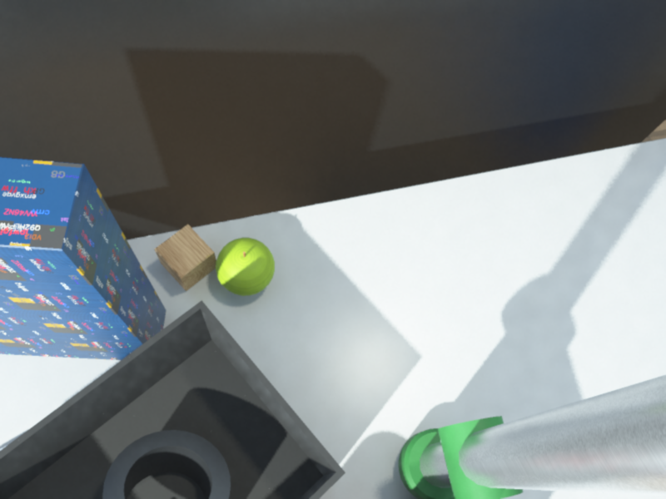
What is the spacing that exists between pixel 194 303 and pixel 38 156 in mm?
325

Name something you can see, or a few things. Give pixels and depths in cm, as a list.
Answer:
- block (186, 257): 60.9 cm

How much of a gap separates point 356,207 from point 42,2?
403mm

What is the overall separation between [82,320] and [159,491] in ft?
0.683

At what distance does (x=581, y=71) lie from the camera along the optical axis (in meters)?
0.917

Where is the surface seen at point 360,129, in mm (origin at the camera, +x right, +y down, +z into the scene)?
(44, -195, 900)

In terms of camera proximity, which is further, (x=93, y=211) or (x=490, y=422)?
(x=490, y=422)

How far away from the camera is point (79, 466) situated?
555 mm

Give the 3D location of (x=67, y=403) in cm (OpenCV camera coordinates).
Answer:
(-22.4, 13.0, 46.8)

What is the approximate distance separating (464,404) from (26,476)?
0.452 m

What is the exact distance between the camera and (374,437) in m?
0.600

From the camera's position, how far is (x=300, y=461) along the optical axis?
0.579 metres

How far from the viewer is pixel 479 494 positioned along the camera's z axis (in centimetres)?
42.7

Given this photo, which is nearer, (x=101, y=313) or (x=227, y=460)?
(x=101, y=313)

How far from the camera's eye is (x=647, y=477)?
0.653 feet

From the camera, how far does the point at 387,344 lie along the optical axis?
25.28 inches

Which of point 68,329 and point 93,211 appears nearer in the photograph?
point 93,211

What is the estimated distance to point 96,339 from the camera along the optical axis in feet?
1.703
